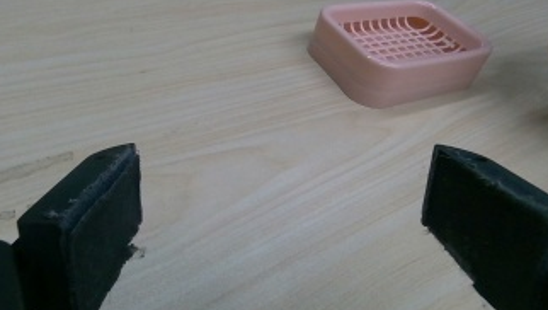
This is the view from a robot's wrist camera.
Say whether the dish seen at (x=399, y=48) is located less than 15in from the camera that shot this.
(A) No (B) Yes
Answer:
(B)
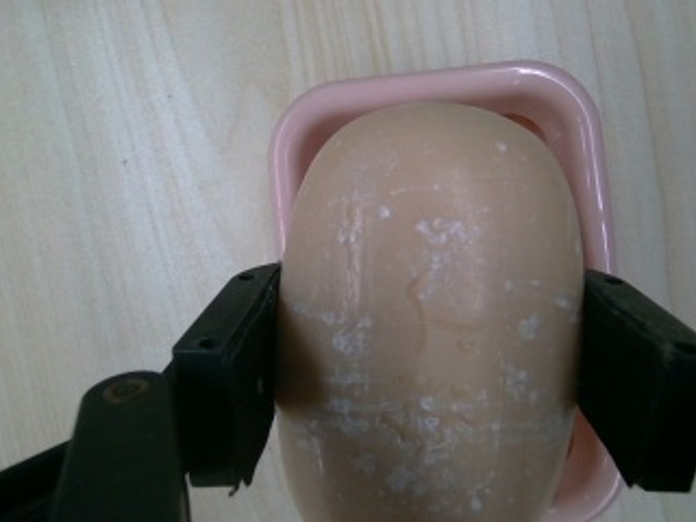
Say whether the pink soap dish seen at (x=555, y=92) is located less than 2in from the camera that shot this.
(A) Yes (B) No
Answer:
(B)
